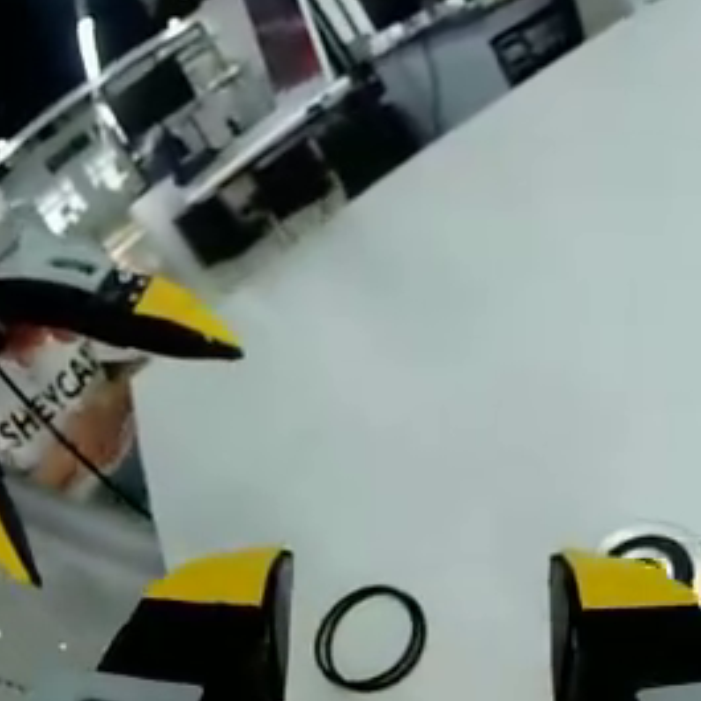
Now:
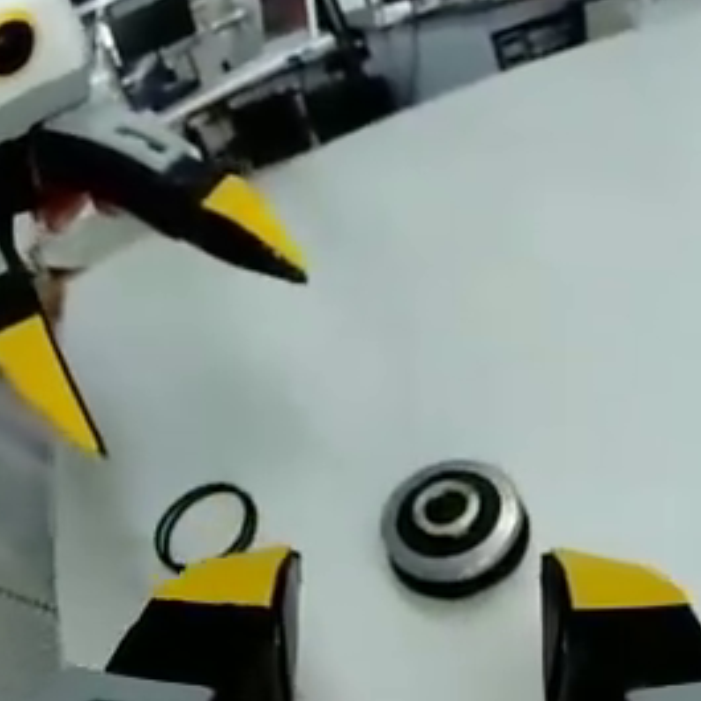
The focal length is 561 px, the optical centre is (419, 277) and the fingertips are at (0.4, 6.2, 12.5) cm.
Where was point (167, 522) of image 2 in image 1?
[327, 629]
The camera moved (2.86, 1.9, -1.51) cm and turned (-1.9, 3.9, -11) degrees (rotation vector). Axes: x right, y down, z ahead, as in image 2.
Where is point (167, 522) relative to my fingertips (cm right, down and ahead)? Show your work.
Match in image 1: (327, 629)
Lens distortion: too large to triangulate
Depth by eye ≈ 19.4 cm
Right of the camera ≈ -10.1 cm
Down from the camera ≈ 9.9 cm
From the fingertips = (right, down, depth) − fingertips = (-10.1, 9.9, 19.4) − (0.4, 6.2, 12.5) = (-10.5, 3.7, 6.9) cm
Between the fingers? no
